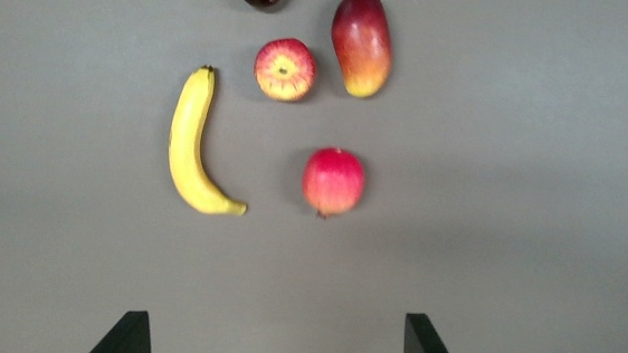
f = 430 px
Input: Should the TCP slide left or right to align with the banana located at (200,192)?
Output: Left.
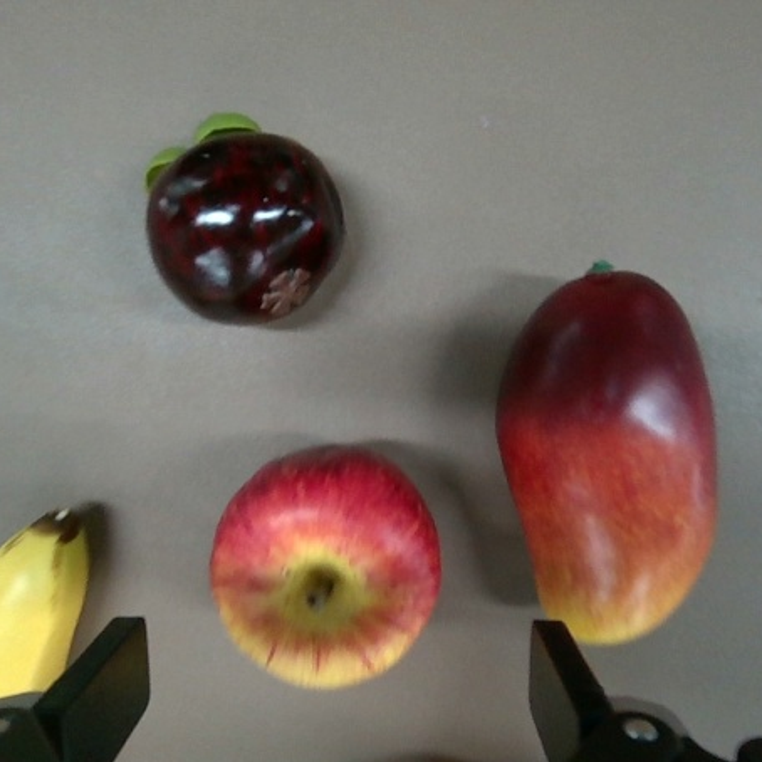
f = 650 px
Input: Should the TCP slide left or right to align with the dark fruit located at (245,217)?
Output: Left.
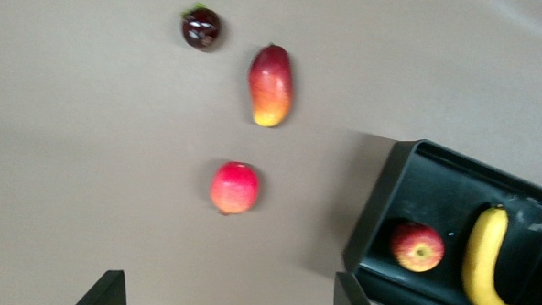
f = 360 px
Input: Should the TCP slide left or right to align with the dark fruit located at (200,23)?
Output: Left.
